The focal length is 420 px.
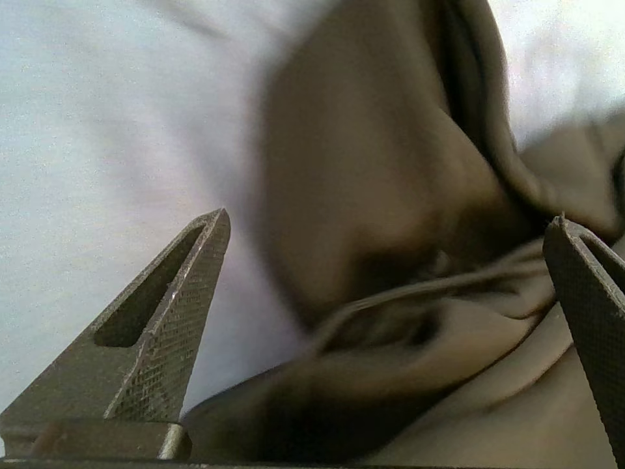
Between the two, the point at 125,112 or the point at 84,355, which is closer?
the point at 84,355

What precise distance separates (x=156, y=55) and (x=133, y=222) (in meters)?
0.082

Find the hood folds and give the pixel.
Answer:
(361,195)

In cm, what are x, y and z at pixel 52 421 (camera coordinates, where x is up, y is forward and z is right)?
(-2.8, 6.7, -3.9)

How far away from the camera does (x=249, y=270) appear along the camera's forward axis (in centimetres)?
21.0

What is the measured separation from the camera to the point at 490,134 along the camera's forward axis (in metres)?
0.235

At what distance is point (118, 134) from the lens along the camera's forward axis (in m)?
0.198

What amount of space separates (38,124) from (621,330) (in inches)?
8.54

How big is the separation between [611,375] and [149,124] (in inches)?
7.89

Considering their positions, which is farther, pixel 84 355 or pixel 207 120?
pixel 207 120

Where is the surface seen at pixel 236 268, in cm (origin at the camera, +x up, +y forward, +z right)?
(-1.6, 20.8, -3.6)

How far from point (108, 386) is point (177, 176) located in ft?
0.474

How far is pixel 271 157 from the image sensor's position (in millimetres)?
214

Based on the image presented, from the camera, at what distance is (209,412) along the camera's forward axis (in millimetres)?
178

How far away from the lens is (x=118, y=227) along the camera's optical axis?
0.628 ft

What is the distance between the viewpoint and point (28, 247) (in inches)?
7.05

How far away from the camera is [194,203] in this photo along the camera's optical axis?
205 mm
